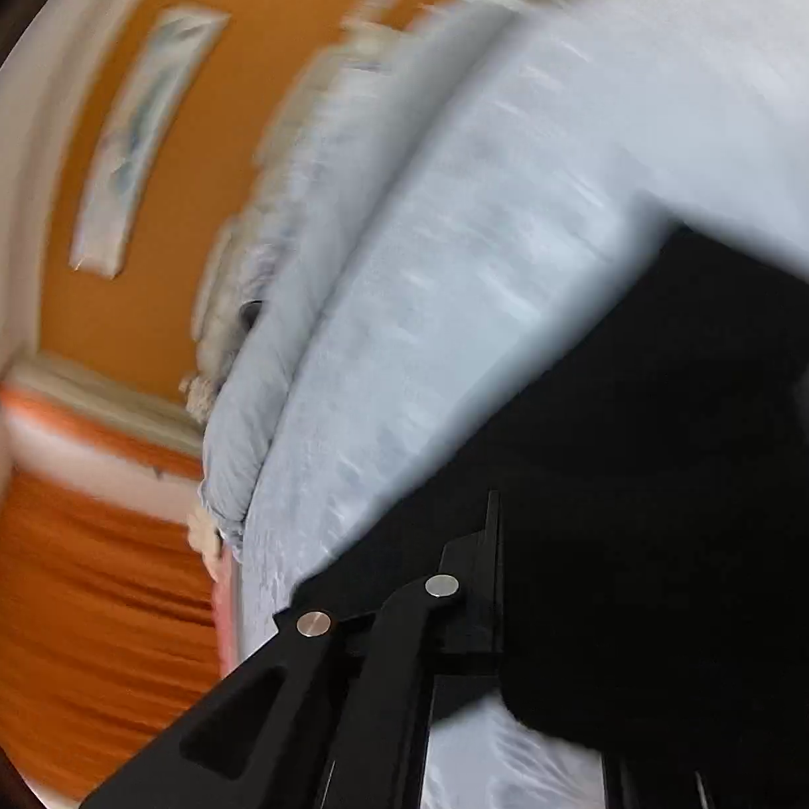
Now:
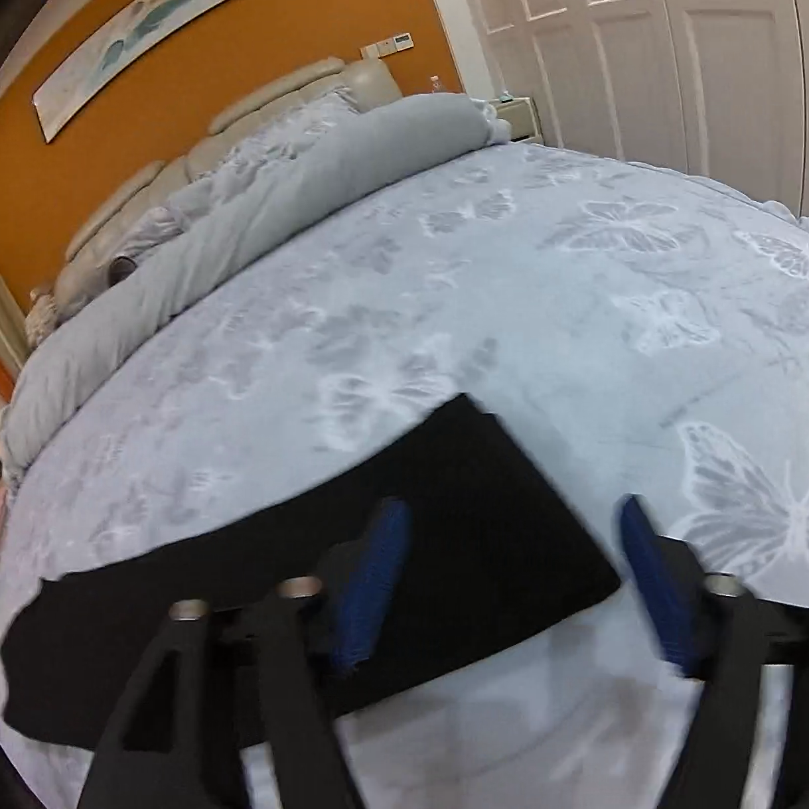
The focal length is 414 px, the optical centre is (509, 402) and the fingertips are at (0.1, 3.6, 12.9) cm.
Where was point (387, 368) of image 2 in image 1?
[543, 225]
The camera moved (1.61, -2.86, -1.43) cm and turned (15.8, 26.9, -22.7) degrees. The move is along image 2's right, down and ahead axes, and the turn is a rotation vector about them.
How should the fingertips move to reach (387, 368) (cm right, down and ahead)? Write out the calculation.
In image 1: (543, 225)
Lens distortion: too large to triangulate
Estimated depth ≈ 29.8 cm
Right of the camera ≈ -9.0 cm
Down from the camera ≈ -2.5 cm
Offset = (right, down, depth) - fingertips = (-9.0, -2.5, 29.8) - (0.1, 3.6, 12.9) = (-9.1, -6.1, 16.9) cm
Between the fingers? no
